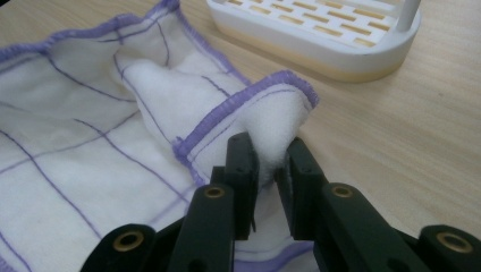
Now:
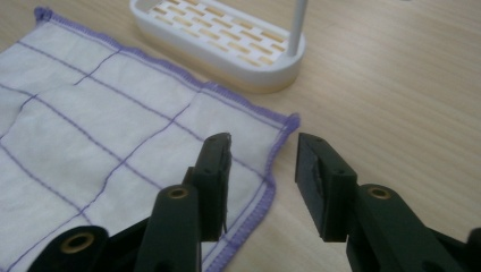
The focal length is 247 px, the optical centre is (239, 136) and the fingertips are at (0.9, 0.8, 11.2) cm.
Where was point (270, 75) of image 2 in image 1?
[374, 58]
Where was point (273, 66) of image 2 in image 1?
[378, 47]
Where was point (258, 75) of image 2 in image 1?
[358, 59]
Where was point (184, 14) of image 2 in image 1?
[261, 1]
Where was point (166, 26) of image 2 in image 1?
[244, 15]
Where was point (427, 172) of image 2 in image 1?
out of view
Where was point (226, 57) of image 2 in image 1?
[316, 41]
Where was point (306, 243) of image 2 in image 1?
out of view
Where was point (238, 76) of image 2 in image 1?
[331, 63]
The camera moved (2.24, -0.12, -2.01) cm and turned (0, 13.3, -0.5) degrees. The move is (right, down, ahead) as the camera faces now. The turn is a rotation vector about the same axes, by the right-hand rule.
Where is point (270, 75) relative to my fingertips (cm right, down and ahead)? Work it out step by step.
In image 1: (374, 58)
Lens distortion: small
With the camera's turn undone = (374, 58) rotated by (0, -13.3, 0.5) degrees = (307, 66)
Parallax in x = 307 - 270 = 37 px
Pixels from centre = 307 - 239 = 68 px
Depth = (focal length × move right - pixels from centre × move ahead) / parallax = (247 × 2.24 - 68 × (-2.01)) / 37 = (553.28 - (-136.68)) / 37 = 689.96 / 37 = 18.6 cm
Right of the camera = (x - centre x) × depth / focal length = (270 - 239) × 18.6 / 247 = 2.3 cm
Down from the camera = (y - centre y) × depth / focal length = (75 - 136) × 18.6 / 247 = -4.6 cm
From the fingertips = (right, down, depth) - fingertips = (2.3, -4.6, 18.6) - (0.9, 0.8, 11.2) = (1.4, -5.4, 7.4) cm
Between the fingers? no
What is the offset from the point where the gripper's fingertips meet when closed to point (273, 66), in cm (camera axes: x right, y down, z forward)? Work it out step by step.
In image 1: (378, 47)
Lens distortion: small
With the camera's turn undone = (378, 47) rotated by (0, -13.3, 0.5) degrees = (311, 56)
Parallax in x = 311 - 273 = 38 px
Pixels from centre = 311 - 239 = 72 px
Depth = (focal length × move right - pixels from centre × move ahead) / parallax = (247 × 2.24 - 72 × (-2.01)) / 38 = (553.28 - (-144.72)) / 38 = 698 / 38 = 18.4 cm
Right of the camera = (x - centre x) × depth / focal length = (273 - 239) × 18.4 / 247 = 2.5 cm
Down from the camera = (y - centre y) × depth / focal length = (66 - 136) × 18.4 / 247 = -5.2 cm
From the fingertips = (right, down, depth) - fingertips = (2.5, -5.2, 18.4) - (0.9, 0.8, 11.2) = (1.6, -6.0, 7.2) cm
Between the fingers? no
